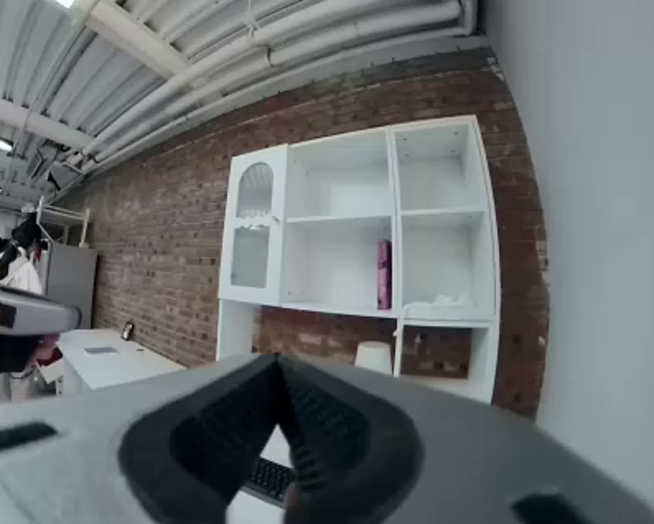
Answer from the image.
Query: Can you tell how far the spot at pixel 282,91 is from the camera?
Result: The depth is 1.37m.
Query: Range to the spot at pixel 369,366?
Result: It's 0.87m away.
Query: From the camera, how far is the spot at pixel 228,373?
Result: 0.09m or so.
